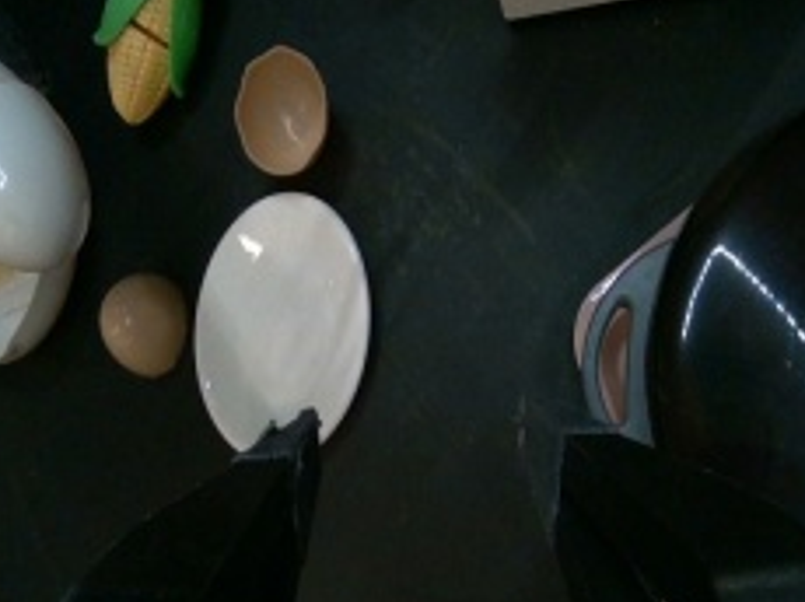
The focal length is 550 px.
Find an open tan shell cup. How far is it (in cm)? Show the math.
Position in the image: (281, 110)
Edge pixels: (236, 112), (327, 112)
Size in the image = 327 - 236 = 91 px
Real size ≈ 4.6 cm
Depth = focal length * real size / size in the image = 550 * 4.6 / 91 = 27.8 cm
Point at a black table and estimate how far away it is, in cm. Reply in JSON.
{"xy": [470, 197], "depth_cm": 24.9}
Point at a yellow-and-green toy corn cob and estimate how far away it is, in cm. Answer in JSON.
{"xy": [148, 15], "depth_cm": 28.7}
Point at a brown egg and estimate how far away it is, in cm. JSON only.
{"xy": [141, 327], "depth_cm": 28.8}
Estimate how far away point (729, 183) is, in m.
0.152
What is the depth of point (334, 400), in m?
0.258
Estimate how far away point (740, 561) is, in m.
0.073
